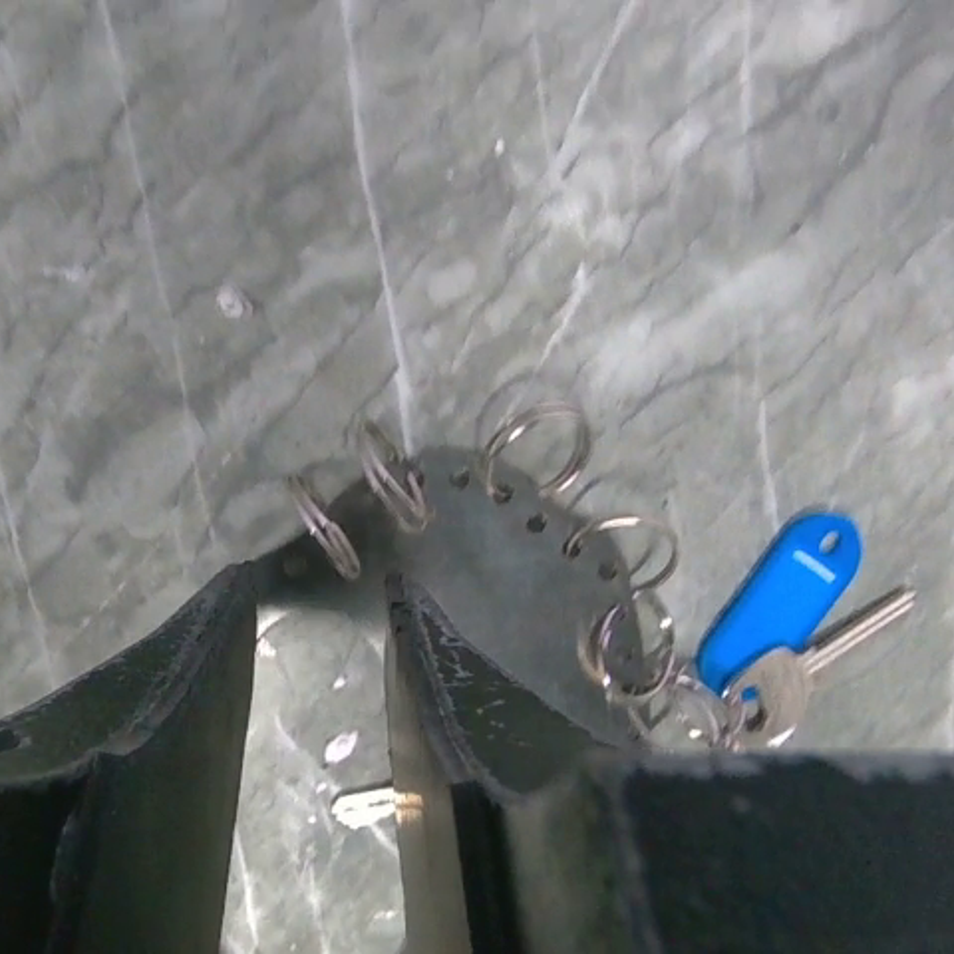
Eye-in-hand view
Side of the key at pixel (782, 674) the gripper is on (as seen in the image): left
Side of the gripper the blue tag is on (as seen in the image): right
